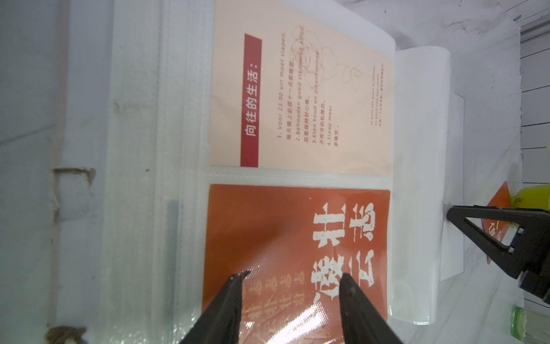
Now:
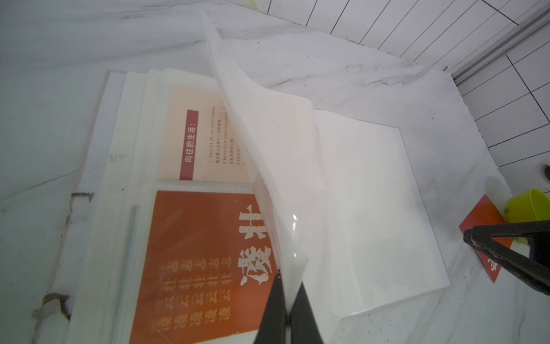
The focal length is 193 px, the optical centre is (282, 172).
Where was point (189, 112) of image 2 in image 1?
[248, 39]
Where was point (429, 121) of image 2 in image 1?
[489, 92]
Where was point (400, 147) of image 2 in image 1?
[460, 122]
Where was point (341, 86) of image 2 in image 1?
[424, 23]
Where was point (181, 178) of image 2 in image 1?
[243, 163]
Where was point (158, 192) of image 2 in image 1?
[212, 186]
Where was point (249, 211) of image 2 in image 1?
[325, 211]
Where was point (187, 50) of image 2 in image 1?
out of view
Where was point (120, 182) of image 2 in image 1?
[139, 156]
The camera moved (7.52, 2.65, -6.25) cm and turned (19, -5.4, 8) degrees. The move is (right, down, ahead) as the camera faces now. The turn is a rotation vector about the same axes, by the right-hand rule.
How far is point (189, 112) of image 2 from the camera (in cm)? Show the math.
In image 1: (248, 39)
Lens distortion: small, but non-square pixels can throw off triangulation
Estimated depth ≈ 19.0 cm
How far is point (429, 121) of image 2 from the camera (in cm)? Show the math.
In image 1: (489, 92)
Lens distortion: small
Without the rotation = (489, 92) rotated by (-19, 5.4, -8) degrees = (498, 127)
Shift in x = 498 − 429 = 69 px
Pixels from centre = 498 − 282 = 216 px
Depth = (focal length × move right − pixels from centre × move ahead) ÷ shift = (193 × 7.52 − 216 × (-6.25)) ÷ 69 = (1451.36 − (-1350)) ÷ 69 = 2801.36 ÷ 69 = 40.6 cm
